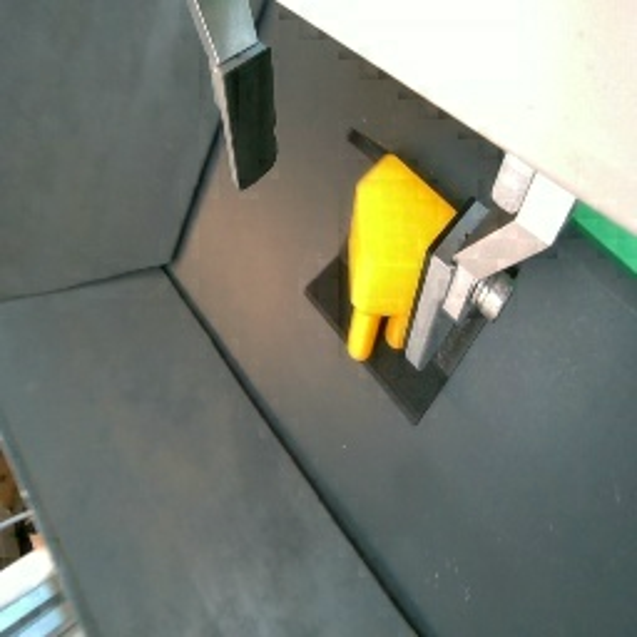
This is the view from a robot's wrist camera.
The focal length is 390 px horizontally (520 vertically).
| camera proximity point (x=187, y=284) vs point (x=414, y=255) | point (x=414, y=255) |
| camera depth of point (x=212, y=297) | 42.7 cm |
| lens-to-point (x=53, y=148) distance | 38.7 cm |
